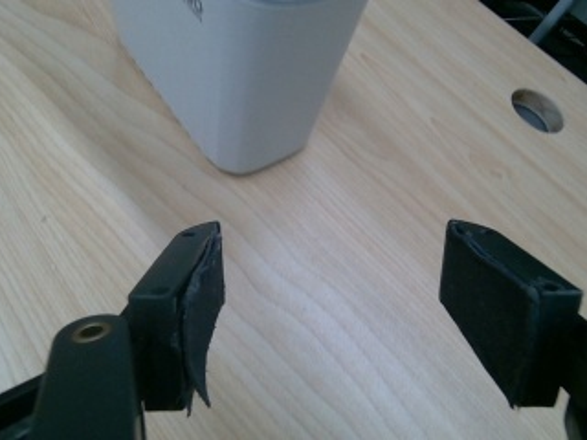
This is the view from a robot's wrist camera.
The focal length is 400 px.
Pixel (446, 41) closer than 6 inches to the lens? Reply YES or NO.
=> NO.
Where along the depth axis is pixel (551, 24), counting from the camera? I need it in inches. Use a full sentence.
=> Pixel (551, 24) lies at roughly 53.8 inches from the camera.
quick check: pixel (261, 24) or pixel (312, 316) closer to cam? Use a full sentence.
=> In this photo, of pixel (261, 24) and pixel (312, 316), the one closer to the camera is pixel (261, 24).
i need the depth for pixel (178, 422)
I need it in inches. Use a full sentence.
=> Pixel (178, 422) is at a depth of 6.6 inches.
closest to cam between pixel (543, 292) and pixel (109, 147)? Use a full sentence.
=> In this photo, of pixel (543, 292) and pixel (109, 147), the one closer to the camera is pixel (543, 292).
